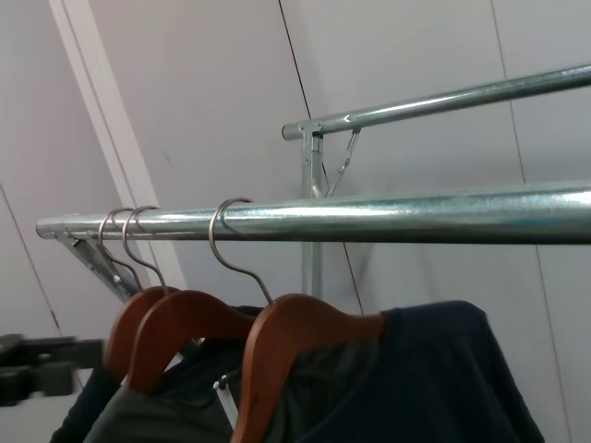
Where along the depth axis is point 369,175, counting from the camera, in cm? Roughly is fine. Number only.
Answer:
103
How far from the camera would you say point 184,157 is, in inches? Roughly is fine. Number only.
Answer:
40
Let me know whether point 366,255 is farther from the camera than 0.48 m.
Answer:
yes
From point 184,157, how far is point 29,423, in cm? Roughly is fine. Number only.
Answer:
64
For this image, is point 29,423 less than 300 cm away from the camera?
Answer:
yes
